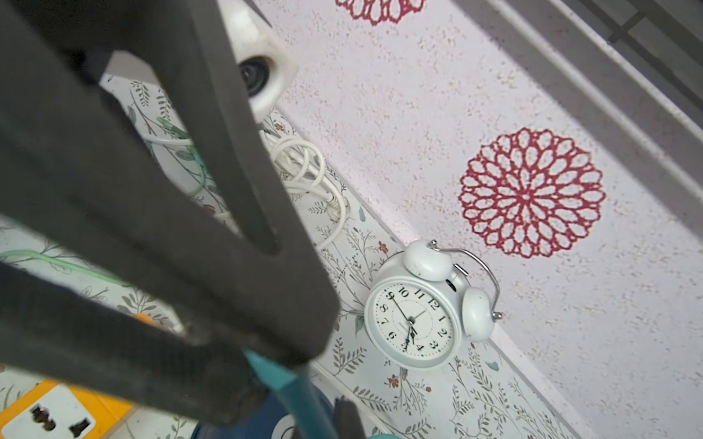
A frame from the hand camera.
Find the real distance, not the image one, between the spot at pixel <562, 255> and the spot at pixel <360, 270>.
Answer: About 281 mm
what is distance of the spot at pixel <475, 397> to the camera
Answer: About 465 mm
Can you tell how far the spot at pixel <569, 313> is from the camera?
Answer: About 534 mm
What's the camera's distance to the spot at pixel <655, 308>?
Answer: About 484 mm
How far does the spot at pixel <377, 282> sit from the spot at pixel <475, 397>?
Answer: About 211 mm
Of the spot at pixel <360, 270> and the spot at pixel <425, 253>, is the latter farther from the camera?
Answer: No
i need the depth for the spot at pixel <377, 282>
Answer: About 389 mm
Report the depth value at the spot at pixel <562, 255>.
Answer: About 511 mm
